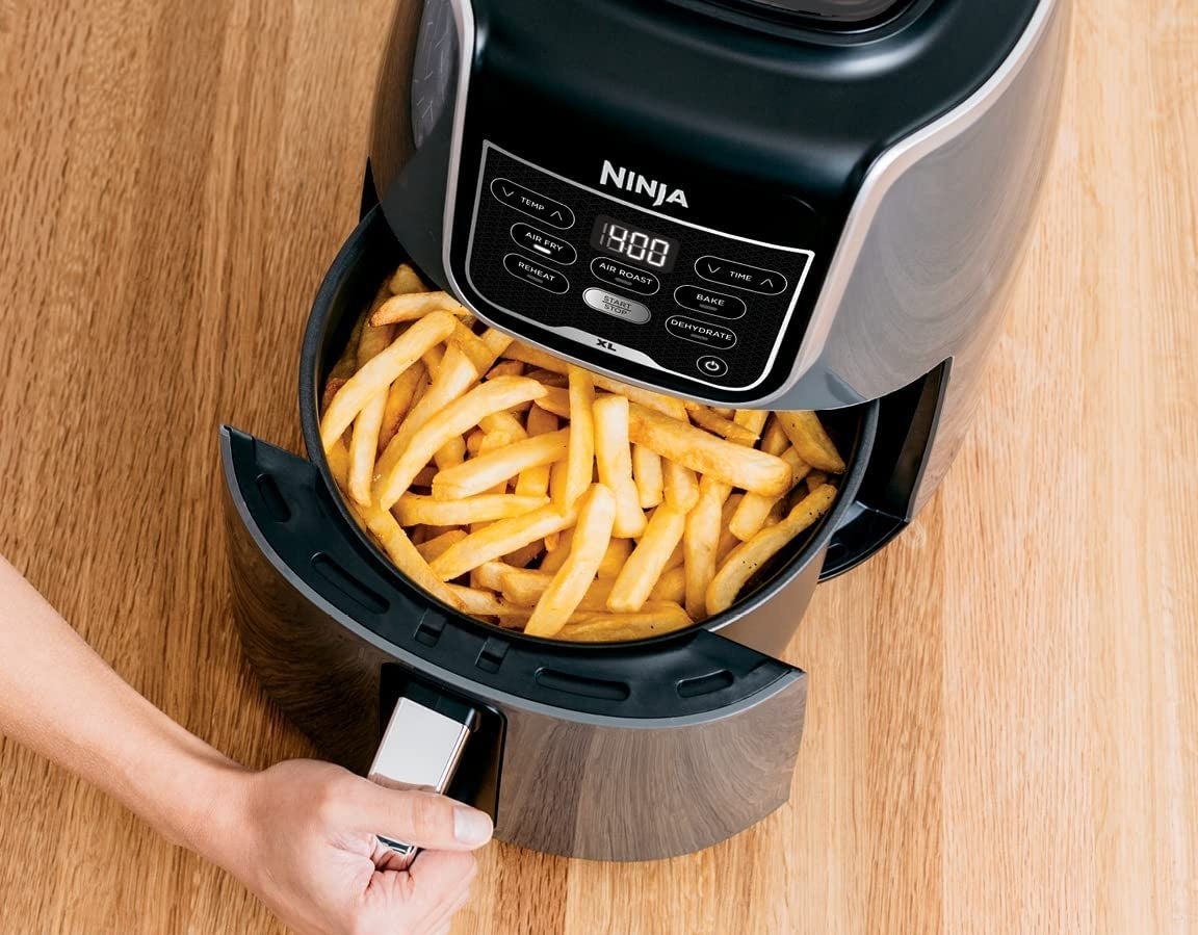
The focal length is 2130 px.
> Please tell me the depth of the control panel as seen from the camera. Use cm. Tell me briefly.
Looks like 75.5 cm.
> Give me the depth of the pile of french fries. Use cm. Tell me briefly.
It's 85.3 cm away.
> How far off is the air fryer basket from whoever took this picture? Use cm. Tell me briefly.
It's 87.9 cm away.
> Not the pixel distance, the real one: how far is the air fryer basket at pixel 362,289 from the control panel at pixel 630,278? Use cm. Tell me briefly.
Around 16.5 cm, point to point.
> What's the distance to the silver metal accent at pixel 416,760 from the camera position? Use cm. Tell me briefly.
It's 78.8 cm away.
